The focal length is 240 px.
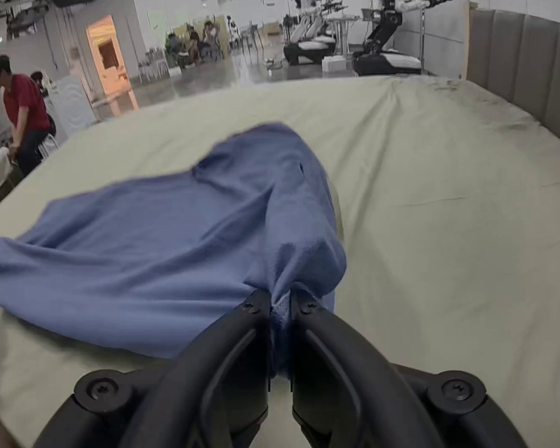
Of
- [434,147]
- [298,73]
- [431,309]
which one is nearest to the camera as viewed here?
[431,309]

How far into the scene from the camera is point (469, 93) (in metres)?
0.60

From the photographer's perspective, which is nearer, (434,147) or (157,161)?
(434,147)

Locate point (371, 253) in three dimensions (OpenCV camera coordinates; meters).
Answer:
(0.099, 0.033, 0.251)

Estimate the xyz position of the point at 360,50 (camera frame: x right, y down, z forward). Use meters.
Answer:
(0.860, -1.792, 2.011)

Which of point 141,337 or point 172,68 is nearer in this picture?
point 141,337

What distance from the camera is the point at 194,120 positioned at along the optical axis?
625mm

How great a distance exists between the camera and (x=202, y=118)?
0.63 meters

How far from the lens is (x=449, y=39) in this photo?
168.5 centimetres

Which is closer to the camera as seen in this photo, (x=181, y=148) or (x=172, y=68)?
(x=181, y=148)

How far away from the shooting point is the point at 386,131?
439mm

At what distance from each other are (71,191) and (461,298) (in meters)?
0.74

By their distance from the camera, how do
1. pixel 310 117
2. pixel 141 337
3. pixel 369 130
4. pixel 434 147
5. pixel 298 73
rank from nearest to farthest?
pixel 141 337 < pixel 434 147 < pixel 369 130 < pixel 310 117 < pixel 298 73

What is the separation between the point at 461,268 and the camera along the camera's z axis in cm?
21.5

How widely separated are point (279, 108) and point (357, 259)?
1.635 ft

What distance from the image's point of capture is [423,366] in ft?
0.53

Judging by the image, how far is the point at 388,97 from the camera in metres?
0.60

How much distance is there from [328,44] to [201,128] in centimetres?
370.4

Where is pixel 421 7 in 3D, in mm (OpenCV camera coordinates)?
(1314, -1908, 1324)

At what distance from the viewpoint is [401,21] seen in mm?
1615

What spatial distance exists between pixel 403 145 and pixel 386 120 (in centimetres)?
12.1

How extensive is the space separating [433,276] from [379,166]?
203 millimetres

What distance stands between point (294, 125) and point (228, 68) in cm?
483.9
